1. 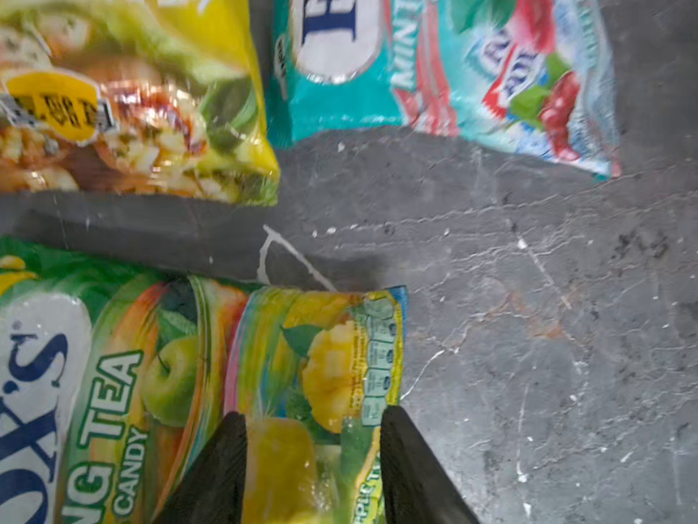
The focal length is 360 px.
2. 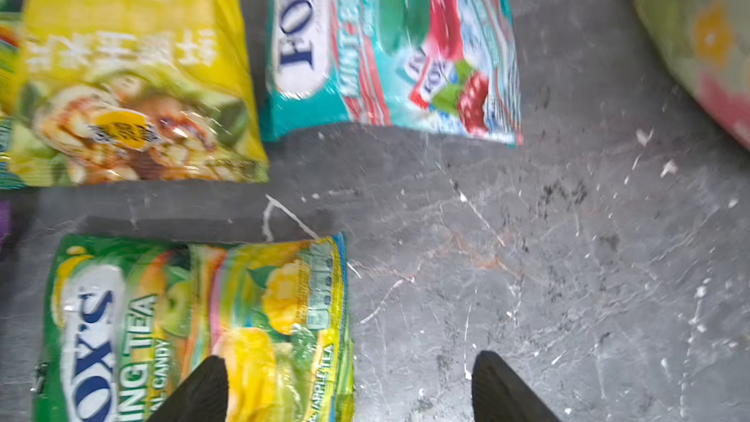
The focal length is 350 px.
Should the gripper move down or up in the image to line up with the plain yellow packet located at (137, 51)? Up.
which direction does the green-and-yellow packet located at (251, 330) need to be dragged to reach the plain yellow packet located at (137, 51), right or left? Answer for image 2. Left.
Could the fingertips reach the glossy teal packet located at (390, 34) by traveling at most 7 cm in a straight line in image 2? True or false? False.
